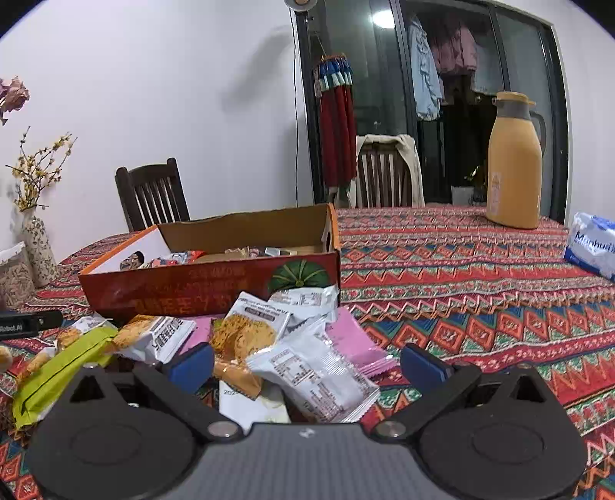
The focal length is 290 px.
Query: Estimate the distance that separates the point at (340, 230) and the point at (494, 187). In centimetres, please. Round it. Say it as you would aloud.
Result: thirty-seven centimetres
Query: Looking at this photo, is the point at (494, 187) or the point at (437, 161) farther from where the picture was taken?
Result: the point at (437, 161)
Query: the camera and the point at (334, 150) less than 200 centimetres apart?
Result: yes
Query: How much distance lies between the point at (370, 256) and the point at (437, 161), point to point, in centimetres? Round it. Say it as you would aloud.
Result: three hundred thirty-one centimetres
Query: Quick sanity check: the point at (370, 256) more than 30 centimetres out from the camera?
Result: yes
